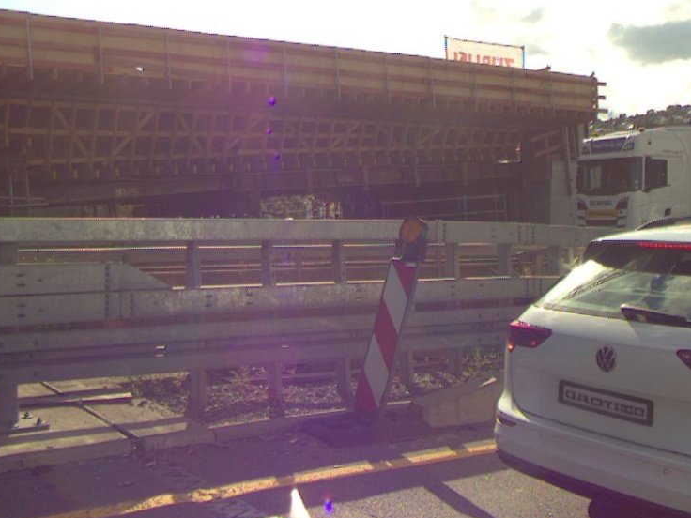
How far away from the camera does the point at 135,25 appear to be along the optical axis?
2297 centimetres

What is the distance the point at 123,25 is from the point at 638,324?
2121 cm

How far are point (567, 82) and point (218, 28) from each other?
1382 cm

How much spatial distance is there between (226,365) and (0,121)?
59.6 ft

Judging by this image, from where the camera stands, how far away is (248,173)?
2790 cm

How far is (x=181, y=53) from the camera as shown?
23819 millimetres

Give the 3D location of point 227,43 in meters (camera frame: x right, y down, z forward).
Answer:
(-3.19, -5.61, 24.62)

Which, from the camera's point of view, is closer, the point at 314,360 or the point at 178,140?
the point at 314,360

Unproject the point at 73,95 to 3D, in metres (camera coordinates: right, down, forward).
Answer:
(-7.29, -4.21, 24.16)

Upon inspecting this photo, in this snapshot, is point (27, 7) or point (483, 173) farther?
point (483, 173)

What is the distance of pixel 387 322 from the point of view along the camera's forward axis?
21.2 ft

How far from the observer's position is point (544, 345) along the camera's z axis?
380 cm

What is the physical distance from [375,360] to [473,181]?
1196 inches

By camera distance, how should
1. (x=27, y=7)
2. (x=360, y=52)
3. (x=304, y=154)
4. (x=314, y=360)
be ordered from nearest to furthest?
(x=314, y=360) → (x=27, y=7) → (x=360, y=52) → (x=304, y=154)

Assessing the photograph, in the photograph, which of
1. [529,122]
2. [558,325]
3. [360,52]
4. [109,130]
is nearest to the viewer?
[558,325]

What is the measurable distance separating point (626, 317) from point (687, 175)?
2452cm

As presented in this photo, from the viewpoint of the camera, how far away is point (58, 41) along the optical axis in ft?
71.6

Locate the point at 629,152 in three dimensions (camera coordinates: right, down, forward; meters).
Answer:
(7.87, -2.88, 26.25)

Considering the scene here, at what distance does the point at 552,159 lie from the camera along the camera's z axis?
3361 centimetres

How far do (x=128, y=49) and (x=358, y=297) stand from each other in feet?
59.1

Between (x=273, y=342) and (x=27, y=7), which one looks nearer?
(x=273, y=342)

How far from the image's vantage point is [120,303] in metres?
6.07

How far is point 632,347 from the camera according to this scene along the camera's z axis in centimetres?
347
